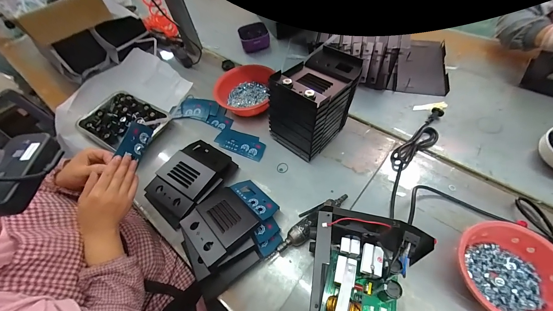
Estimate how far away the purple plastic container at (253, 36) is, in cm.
105.1
